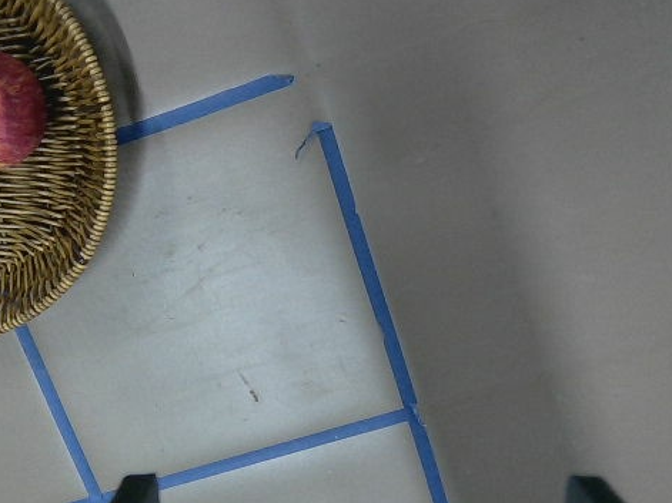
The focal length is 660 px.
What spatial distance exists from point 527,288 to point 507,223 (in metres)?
0.045

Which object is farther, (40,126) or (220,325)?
(220,325)

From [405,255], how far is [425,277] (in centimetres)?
1.9

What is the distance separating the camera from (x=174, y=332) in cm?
43.2

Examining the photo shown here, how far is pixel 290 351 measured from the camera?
1.434 ft

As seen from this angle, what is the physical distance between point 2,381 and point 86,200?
146mm

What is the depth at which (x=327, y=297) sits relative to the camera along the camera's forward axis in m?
0.430

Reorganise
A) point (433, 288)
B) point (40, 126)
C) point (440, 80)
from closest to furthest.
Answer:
point (40, 126)
point (440, 80)
point (433, 288)

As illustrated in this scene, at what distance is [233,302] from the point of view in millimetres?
429

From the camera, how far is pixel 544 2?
397 mm

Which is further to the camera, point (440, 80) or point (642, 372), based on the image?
point (642, 372)

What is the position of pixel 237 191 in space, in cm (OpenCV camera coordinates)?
(-6.2, -3.8, 41.5)

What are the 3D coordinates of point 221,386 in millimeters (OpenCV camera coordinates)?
(-77, 92, 441)

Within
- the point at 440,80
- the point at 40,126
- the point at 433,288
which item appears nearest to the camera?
the point at 40,126

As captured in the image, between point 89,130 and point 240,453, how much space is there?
0.777 feet

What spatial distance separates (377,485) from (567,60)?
0.302 m

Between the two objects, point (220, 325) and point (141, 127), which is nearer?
point (141, 127)

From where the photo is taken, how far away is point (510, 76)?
40.5 centimetres

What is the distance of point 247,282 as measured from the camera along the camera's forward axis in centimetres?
42.7

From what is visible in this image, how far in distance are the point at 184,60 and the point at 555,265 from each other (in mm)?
264

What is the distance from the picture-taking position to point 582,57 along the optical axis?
404 mm

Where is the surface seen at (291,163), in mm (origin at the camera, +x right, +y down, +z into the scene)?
(-28, -55, 412)

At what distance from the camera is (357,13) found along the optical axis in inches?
15.58
